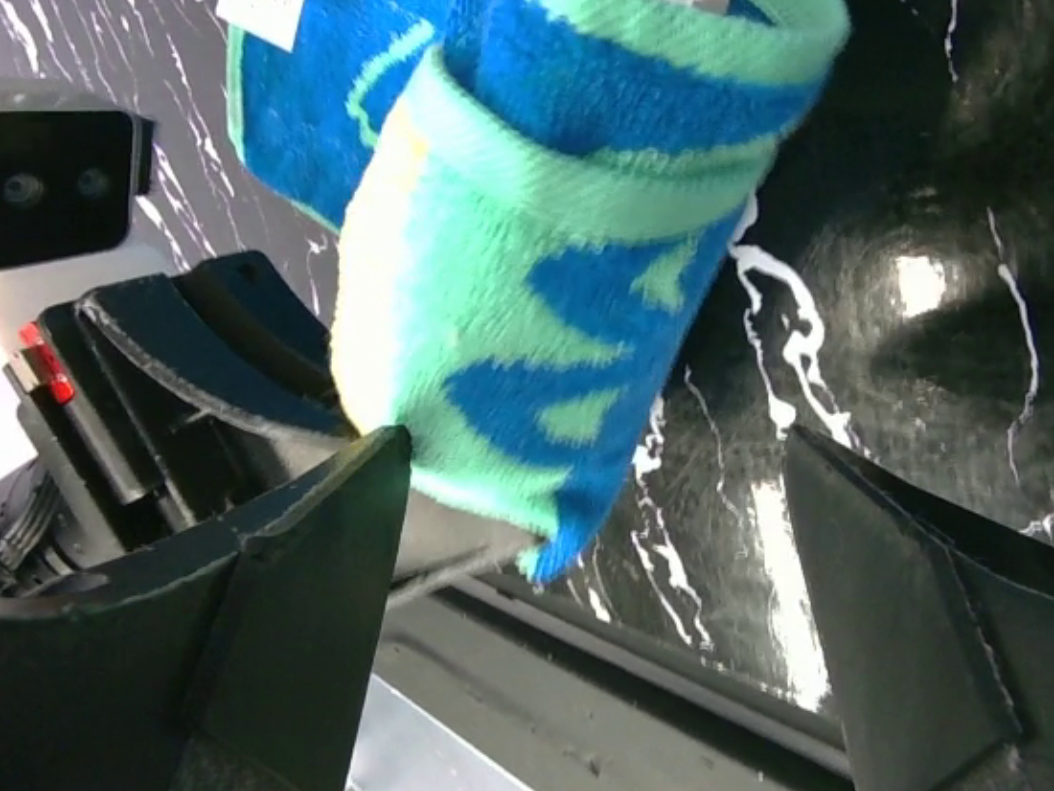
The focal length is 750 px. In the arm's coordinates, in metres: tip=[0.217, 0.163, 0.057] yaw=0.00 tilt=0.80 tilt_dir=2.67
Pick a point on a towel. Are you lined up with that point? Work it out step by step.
Towel: pixel (581, 127)
Going straight down, the gripper lands at: (603, 436)
Gap right in the image ≈ 0.011 m (as if seen from straight overhead; perspective puts the point's pixel left of the landing spot)
Gap up in the image ≈ 0.066 m
Image right, in the arm's axes = (cos(yaw), sin(yaw)) = (cos(0.00), sin(0.00)) = (1.000, 0.000)
Image up, in the arm's axes = (-sin(yaw), cos(yaw)) = (0.000, 1.000)
Move = gap right · image right + gap up · image up = 0.011 · (1.000, 0.000) + 0.066 · (0.000, 1.000) = (0.011, 0.066) m
Goal = tip + move = (0.217, 0.163) + (0.011, 0.066) = (0.228, 0.229) m
Length of the move = √(0.011² + 0.066²) = 0.067 m
Lined up (within 0.02 m)? 0.067 ≥ 0.02, so no
